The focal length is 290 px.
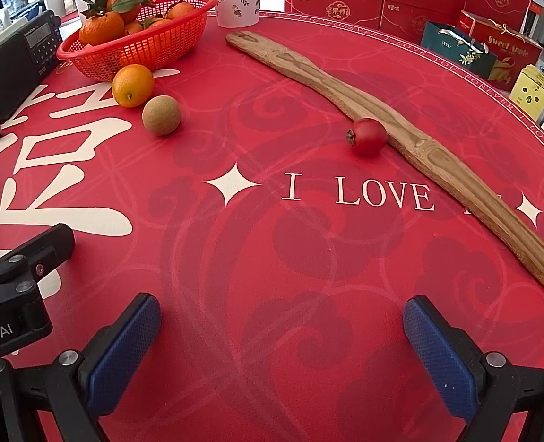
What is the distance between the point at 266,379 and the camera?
9.8cm

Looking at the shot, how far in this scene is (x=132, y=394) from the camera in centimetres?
9.2

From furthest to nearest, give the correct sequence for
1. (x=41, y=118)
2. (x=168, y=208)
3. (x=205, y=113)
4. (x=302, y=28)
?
(x=302, y=28) → (x=41, y=118) → (x=205, y=113) → (x=168, y=208)

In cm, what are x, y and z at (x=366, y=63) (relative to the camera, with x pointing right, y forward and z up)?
(8.5, 22.9, 14.4)

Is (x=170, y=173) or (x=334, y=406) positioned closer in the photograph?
(x=334, y=406)

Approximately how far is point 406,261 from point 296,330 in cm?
5.9

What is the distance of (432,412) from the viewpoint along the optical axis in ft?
0.277

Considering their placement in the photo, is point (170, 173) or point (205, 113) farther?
point (205, 113)

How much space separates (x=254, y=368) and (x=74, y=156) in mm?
181

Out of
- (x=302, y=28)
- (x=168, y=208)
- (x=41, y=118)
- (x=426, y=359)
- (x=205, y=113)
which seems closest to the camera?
(x=426, y=359)

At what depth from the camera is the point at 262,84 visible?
205 mm

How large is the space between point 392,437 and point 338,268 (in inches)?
3.01

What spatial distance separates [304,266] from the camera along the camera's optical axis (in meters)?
0.123

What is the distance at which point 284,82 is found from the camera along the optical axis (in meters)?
0.206

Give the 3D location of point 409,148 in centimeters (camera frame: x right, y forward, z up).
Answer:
(7.9, 15.2, 4.2)

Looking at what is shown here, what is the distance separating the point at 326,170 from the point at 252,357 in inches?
3.96

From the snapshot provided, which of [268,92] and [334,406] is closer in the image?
[334,406]

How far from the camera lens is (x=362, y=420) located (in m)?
0.086

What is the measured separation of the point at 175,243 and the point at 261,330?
0.057 metres

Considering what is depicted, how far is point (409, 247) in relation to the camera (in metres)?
0.126

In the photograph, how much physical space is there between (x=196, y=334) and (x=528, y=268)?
0.555 ft

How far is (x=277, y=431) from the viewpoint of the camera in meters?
0.086

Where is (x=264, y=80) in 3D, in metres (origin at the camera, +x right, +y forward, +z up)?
(-0.006, 0.207, 0.108)
